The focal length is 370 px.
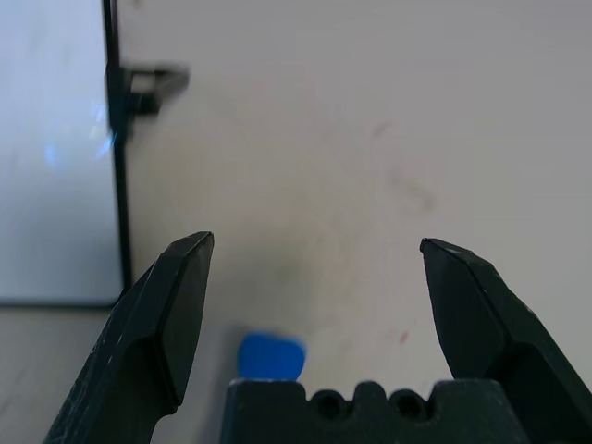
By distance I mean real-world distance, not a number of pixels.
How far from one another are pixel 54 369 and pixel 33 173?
99 millimetres

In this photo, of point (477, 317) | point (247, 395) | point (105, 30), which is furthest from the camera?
point (105, 30)

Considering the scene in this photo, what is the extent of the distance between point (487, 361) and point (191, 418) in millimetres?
148

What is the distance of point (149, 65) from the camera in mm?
189

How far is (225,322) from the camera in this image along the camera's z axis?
0.647 feet

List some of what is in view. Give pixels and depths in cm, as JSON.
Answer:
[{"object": "eraser", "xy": [270, 357], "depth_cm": 18.6}]

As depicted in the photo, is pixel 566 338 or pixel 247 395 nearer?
pixel 247 395

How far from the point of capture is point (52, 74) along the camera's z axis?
165 mm

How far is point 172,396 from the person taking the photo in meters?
0.085

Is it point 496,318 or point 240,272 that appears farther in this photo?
point 240,272

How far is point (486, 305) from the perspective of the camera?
0.085m

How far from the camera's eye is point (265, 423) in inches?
2.23

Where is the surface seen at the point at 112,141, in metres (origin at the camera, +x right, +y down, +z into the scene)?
(-0.087, -0.039, 0.176)

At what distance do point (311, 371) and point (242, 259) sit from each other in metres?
0.070

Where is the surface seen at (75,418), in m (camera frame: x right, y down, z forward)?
(-0.036, 0.033, 0.060)

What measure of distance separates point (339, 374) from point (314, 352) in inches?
0.66

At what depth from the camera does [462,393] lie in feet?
0.203

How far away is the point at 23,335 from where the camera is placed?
0.188m
